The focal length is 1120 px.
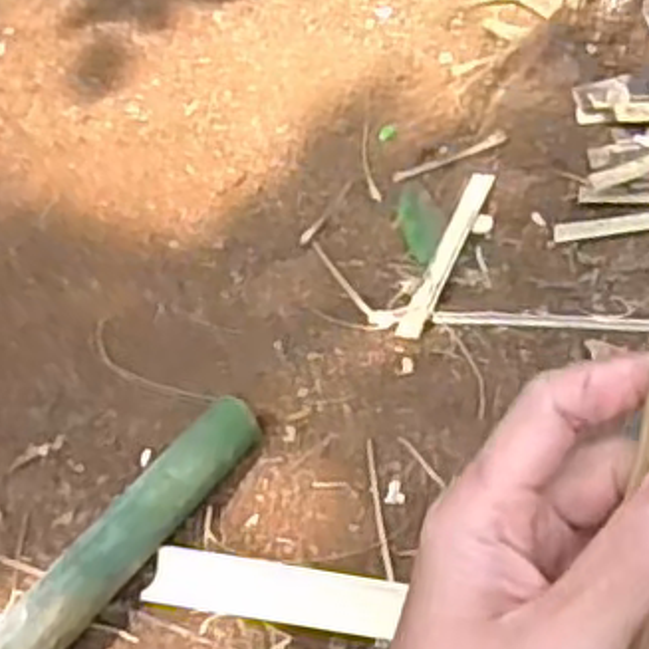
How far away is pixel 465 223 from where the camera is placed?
1.228m

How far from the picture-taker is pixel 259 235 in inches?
51.02

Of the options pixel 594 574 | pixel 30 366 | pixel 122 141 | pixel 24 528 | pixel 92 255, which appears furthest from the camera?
pixel 122 141

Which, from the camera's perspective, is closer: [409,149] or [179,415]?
[179,415]

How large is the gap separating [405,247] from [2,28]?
0.855m

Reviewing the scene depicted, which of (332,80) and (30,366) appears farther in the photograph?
(332,80)

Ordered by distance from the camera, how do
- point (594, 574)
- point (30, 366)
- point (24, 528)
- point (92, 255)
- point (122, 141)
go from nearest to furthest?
point (594, 574) → point (24, 528) → point (30, 366) → point (92, 255) → point (122, 141)

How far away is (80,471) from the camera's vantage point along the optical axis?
1.102 m

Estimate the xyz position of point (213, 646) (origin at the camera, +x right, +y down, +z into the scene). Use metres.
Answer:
(-0.090, 0.265, 0.958)

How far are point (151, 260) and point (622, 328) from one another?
21.21 inches

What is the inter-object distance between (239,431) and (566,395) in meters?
0.774

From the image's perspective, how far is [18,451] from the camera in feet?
3.715

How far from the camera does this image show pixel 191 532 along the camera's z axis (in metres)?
1.025

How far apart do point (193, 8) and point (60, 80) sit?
25.0 cm

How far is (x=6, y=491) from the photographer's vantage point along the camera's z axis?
1098 mm

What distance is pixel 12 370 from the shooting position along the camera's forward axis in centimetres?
120.1

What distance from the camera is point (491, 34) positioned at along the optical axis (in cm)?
149.7

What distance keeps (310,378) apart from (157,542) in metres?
0.228

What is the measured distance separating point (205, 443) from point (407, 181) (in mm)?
439

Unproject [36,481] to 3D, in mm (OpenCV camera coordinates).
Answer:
(-269, 146, 1103)

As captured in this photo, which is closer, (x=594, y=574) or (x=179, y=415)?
(x=594, y=574)

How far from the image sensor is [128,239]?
1.330 m

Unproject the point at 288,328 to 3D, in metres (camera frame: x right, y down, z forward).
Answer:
(-0.036, 0.003, 1.184)
